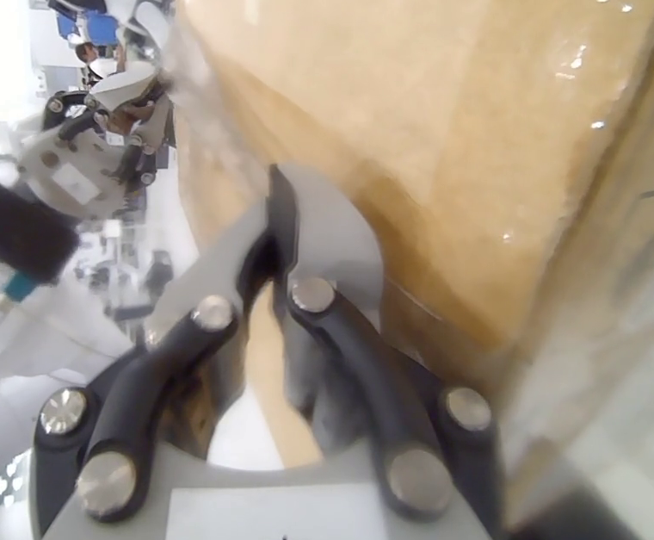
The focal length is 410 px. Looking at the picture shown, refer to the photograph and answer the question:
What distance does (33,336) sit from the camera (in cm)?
33.5

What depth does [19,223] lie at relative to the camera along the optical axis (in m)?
0.19

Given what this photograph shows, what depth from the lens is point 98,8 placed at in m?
1.90

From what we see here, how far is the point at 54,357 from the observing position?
365 mm
